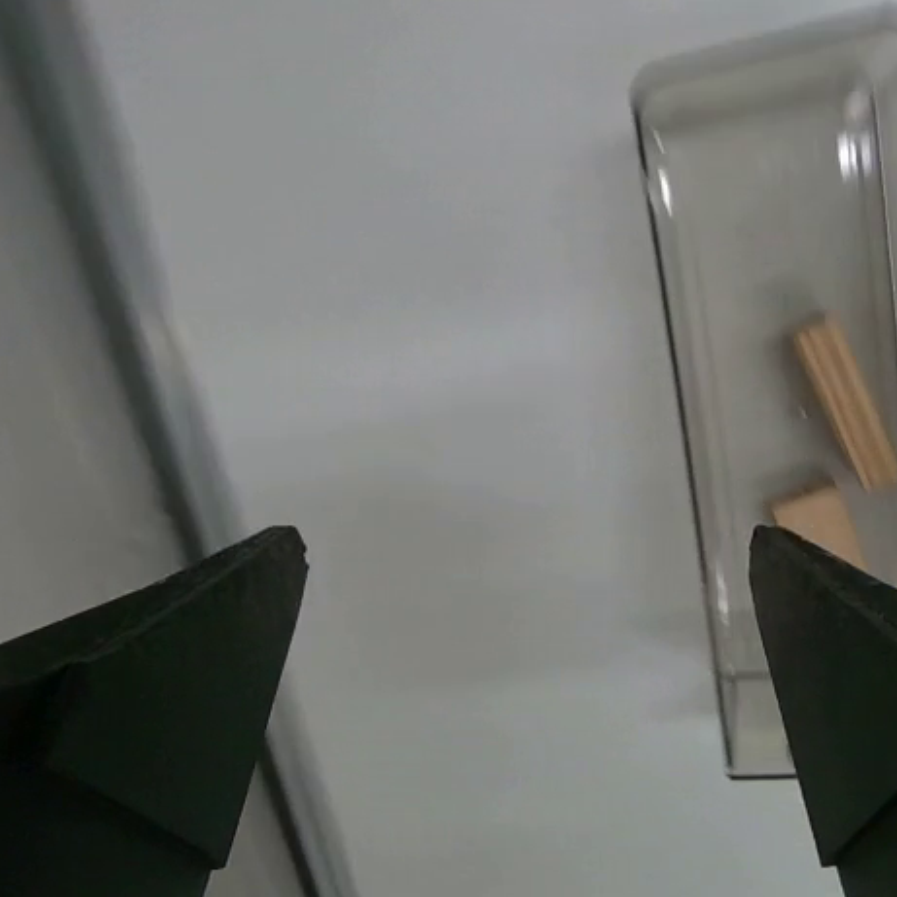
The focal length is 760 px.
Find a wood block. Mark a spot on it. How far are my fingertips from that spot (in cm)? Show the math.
Where the fingertips would meet: at (520, 543), depth ≈ 14.9 cm
Wood block: at (824, 351), depth ≈ 27.7 cm
Ahead = object depth − fingertip depth = 27.7 − 14.9 = 12.8 cm
Right of the fingertips ≈ 10.6 cm
Down from the fingertips ≈ -5.6 cm
Distance = √(ahead² + right² + down²) = √(12.8² + 10.6² + (-5.6)²) = 17.5 cm
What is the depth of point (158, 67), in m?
0.34
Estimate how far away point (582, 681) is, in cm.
34.2
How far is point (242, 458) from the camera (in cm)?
36.6
